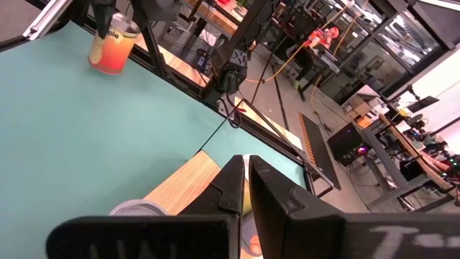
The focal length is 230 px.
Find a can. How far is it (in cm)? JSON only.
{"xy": [111, 49], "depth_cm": 43.1}
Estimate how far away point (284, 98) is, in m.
4.06
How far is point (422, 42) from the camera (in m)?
3.92
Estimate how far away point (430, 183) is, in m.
2.89
